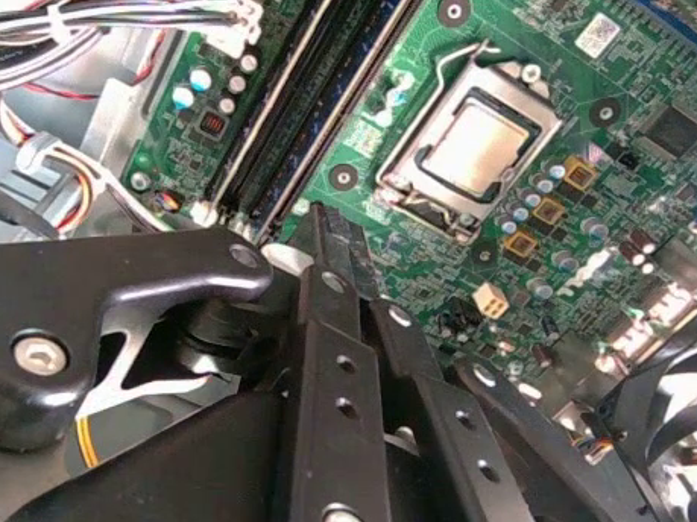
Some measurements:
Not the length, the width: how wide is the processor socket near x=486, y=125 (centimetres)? About 4.9 centimetres.
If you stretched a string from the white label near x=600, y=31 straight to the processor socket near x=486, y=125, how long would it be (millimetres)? About 51 millimetres.
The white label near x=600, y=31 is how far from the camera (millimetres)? About 220 millimetres.
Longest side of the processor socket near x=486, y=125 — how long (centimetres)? About 7.2 centimetres.
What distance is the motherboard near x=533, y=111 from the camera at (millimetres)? About 232 millimetres.
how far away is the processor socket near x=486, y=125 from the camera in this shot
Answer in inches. About 9.2 inches.
